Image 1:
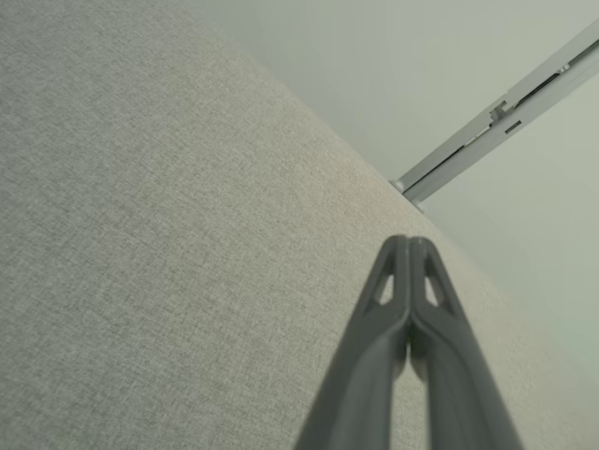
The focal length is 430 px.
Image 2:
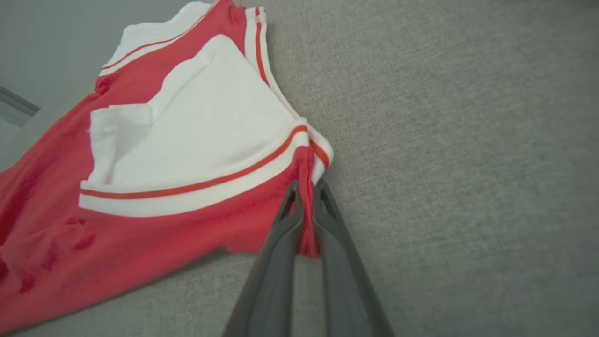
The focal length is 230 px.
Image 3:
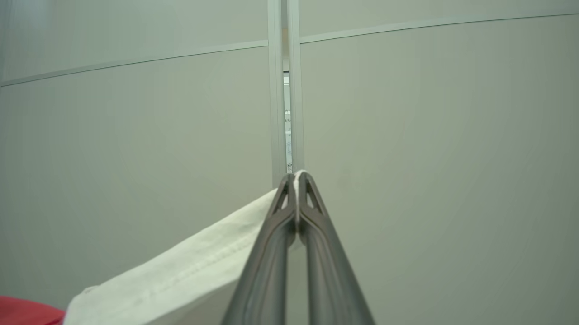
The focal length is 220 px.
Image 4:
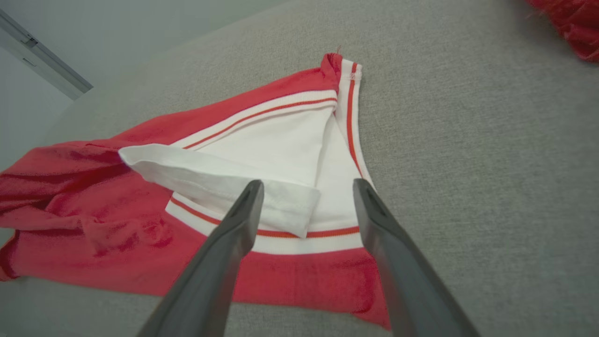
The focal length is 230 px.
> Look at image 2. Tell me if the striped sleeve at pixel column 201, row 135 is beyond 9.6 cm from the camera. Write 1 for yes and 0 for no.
1
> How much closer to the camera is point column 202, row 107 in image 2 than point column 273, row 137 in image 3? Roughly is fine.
40 cm
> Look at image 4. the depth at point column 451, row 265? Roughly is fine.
~12 cm
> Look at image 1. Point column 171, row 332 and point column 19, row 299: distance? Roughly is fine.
~6 cm
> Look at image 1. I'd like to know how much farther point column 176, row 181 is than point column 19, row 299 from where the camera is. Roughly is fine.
~8 cm
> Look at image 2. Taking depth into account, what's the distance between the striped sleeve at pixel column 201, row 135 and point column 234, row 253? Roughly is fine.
~7 cm
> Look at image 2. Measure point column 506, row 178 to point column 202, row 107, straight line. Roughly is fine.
~16 cm
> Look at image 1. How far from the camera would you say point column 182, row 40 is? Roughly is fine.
~38 cm
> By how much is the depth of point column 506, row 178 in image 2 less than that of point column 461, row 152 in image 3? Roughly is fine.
42 cm
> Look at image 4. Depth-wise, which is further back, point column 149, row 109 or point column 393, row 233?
Point column 149, row 109
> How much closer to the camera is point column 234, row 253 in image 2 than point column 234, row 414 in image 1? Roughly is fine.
10 cm
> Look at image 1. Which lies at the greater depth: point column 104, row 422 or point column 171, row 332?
Point column 171, row 332
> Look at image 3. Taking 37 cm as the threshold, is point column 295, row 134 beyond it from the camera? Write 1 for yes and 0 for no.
1
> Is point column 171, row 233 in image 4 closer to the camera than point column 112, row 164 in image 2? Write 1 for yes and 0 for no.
0
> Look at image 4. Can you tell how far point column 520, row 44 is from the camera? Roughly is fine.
~16 cm
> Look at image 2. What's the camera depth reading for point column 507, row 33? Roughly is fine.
~10 cm
